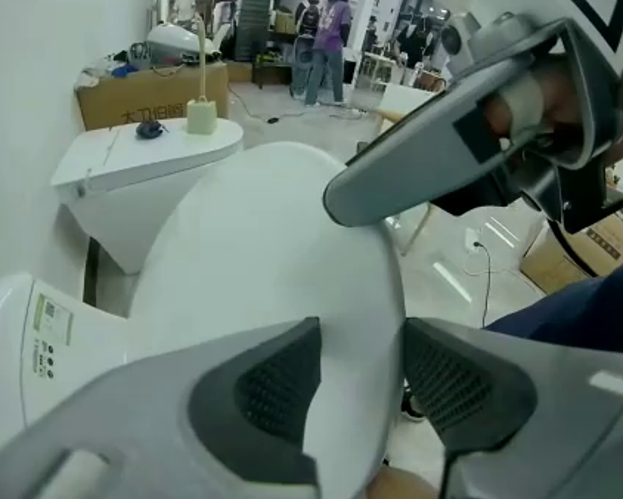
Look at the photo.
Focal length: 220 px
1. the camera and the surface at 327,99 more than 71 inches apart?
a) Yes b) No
a) Yes
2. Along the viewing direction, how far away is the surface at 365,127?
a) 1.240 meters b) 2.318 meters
b) 2.318 meters
